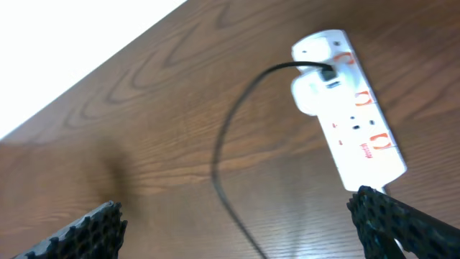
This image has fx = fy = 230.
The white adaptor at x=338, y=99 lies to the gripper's right.
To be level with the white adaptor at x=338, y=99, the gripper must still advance 0.180 metres.
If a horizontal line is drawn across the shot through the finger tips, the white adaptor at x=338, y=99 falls above it.
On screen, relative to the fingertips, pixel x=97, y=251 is lower.
